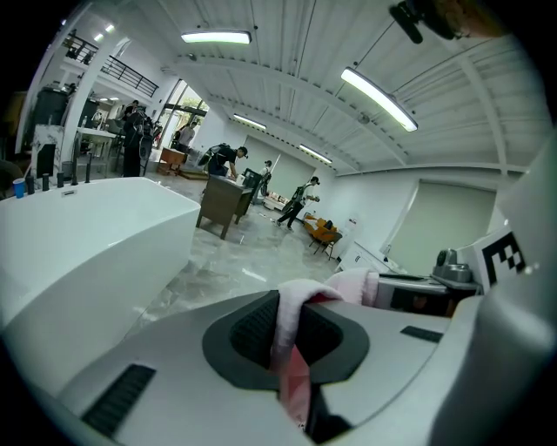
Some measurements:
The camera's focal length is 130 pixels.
Which sits further from the lens, the spot at pixel (318, 255) or the spot at pixel (238, 144)? Use a full sentence. -> For the spot at pixel (238, 144) versus the spot at pixel (318, 255), the deeper object is the spot at pixel (238, 144).
Not the pixel distance, the real one: how far is the spot at pixel (270, 114) from the spot at pixel (359, 258)? I need it in m. Use a full sentence. -> distance from the spot at pixel (270, 114) to the spot at pixel (359, 258) is roughly 4.41 m
Which is farther from the spot the photo was taken from, the spot at pixel (270, 114) or the spot at pixel (280, 182)? Use a full sentence. -> As for the spot at pixel (270, 114) and the spot at pixel (280, 182), the farther away is the spot at pixel (280, 182).
Could you check which is nearer to the camera, the spot at pixel (275, 138) or the spot at pixel (359, 258)? Use a full sentence. -> The spot at pixel (275, 138) and the spot at pixel (359, 258) differ in depth, and the closer of them is the spot at pixel (359, 258).
please estimate depth for the spot at pixel (202, 212)
I need it in m. Use a full sentence. -> From the viewpoint of this photo, the spot at pixel (202, 212) is 1.56 m away.
what is distance between the spot at pixel (318, 255) and the spot at pixel (275, 138)
I need it in m. Use a full sentence. -> The straight-line distance between the spot at pixel (318, 255) and the spot at pixel (275, 138) is 4.26 m.
